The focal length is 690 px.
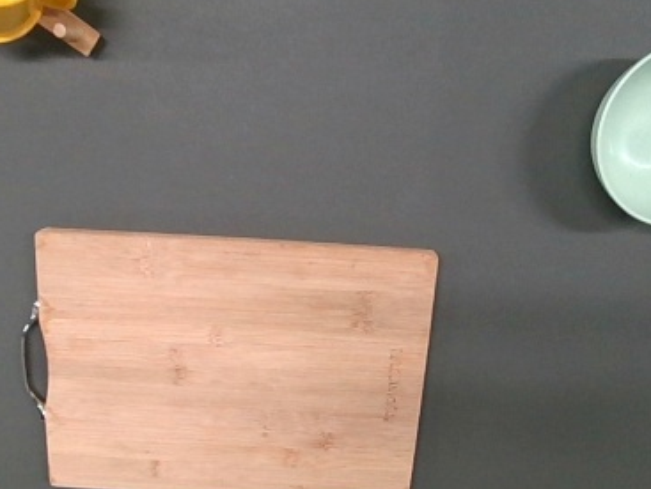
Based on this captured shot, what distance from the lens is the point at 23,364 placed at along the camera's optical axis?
0.588m

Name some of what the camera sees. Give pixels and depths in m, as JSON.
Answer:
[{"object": "cutting board", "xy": [238, 385], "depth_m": 0.588}]

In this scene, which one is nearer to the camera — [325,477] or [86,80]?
[86,80]

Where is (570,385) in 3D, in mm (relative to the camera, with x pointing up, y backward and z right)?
(-126, -610, 217)

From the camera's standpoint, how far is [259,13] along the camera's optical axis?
1.776ft

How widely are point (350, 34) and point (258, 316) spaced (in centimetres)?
23.5

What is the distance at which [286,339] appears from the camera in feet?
1.906

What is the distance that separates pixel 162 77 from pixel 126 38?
0.127 ft

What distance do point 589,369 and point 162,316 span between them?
376mm

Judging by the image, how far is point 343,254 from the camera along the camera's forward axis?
0.568 metres

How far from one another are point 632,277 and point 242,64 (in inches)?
14.51

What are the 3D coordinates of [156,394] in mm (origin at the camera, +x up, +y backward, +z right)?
(-132, -588, -148)

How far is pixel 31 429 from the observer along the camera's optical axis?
0.601 metres

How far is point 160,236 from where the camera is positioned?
1.843ft

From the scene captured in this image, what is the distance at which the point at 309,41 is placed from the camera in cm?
54.7

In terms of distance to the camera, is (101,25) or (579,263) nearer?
(101,25)

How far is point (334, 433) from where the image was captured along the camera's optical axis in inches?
23.65
